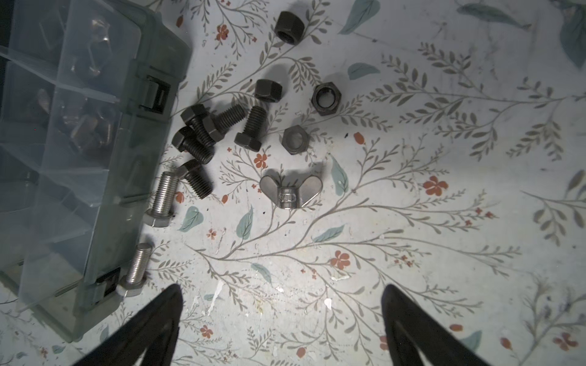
<question>I need to center on the silver screw near x=157, y=216. Shift left or right?</question>
<answer>left</answer>
<question>Estimate the distance from the camera to the silver screw near x=157, y=216.</question>
<answer>20 cm</answer>
